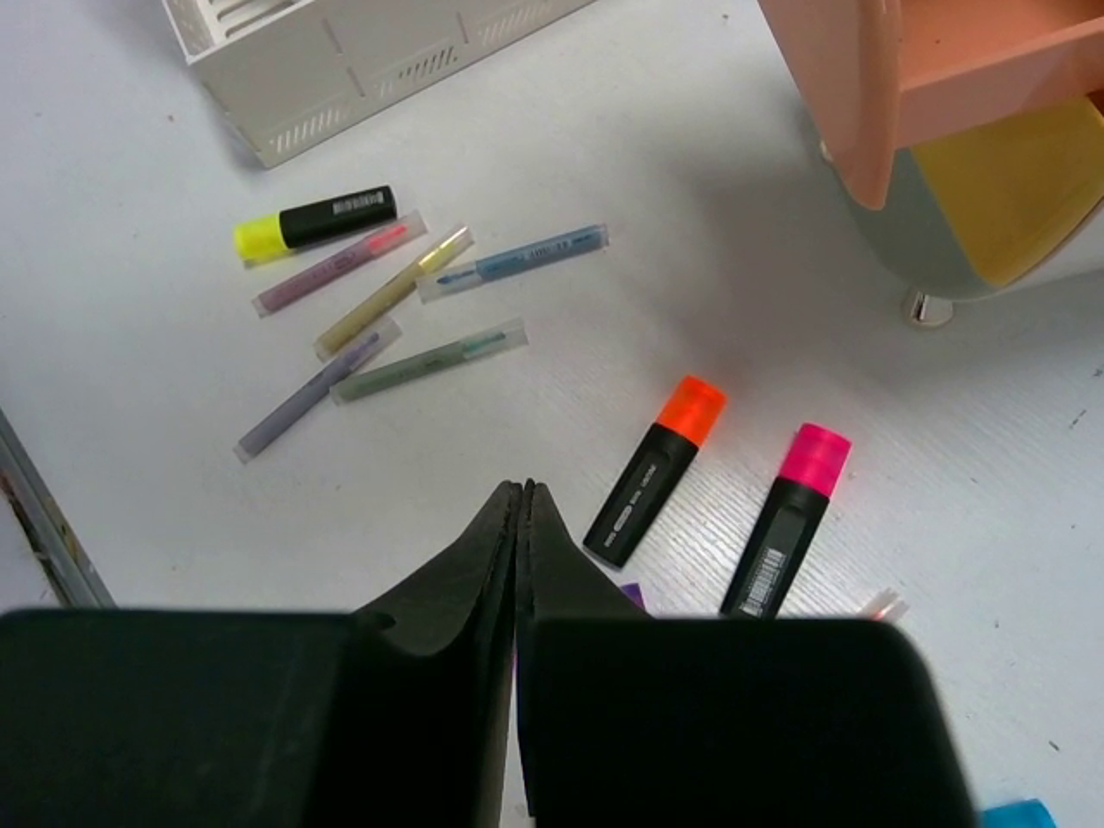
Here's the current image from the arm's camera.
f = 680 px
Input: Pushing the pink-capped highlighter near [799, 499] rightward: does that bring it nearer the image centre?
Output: no
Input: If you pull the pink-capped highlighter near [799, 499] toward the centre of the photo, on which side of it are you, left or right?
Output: left
